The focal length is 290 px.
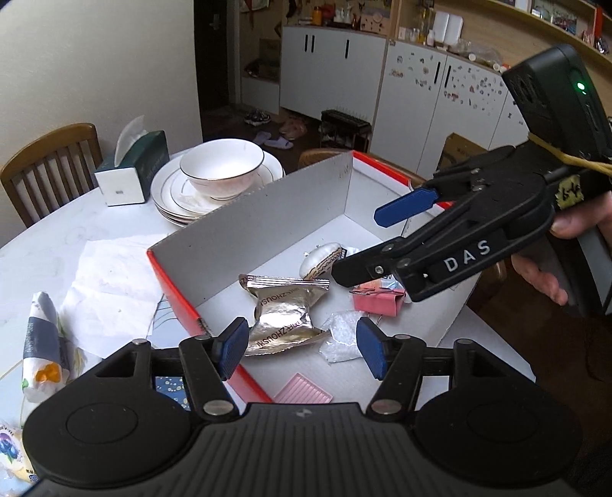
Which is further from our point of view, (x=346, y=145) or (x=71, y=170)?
(x=346, y=145)

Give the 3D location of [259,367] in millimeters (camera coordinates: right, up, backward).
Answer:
(-42, -110, -262)

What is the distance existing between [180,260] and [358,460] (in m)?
0.243

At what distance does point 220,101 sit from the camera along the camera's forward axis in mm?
2749

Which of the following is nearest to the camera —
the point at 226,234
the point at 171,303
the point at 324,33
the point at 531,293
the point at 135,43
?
the point at 171,303

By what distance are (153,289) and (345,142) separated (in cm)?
206.1

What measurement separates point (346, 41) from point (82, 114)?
173.9 centimetres

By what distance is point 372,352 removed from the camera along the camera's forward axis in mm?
110

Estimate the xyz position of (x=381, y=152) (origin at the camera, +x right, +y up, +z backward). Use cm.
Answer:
(57.6, 75.3, -196.7)

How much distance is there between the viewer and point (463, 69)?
3.957 feet

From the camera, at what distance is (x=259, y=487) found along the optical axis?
3.6cm

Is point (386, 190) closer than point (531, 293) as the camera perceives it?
Yes

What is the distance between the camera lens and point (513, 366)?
10.42 inches

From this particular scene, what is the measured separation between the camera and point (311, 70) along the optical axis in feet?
6.405

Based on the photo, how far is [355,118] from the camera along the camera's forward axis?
1.926 meters

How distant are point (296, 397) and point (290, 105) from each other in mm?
2557

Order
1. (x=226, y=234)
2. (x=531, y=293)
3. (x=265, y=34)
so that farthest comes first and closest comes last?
(x=265, y=34)
(x=531, y=293)
(x=226, y=234)

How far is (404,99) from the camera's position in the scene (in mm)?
1592

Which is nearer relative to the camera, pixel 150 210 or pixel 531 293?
pixel 150 210

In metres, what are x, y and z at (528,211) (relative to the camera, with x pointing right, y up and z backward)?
(0.093, 0.018, -0.090)

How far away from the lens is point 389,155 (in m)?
1.924

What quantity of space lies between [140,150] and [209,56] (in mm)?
2722

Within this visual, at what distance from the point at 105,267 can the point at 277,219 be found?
25.0 centimetres
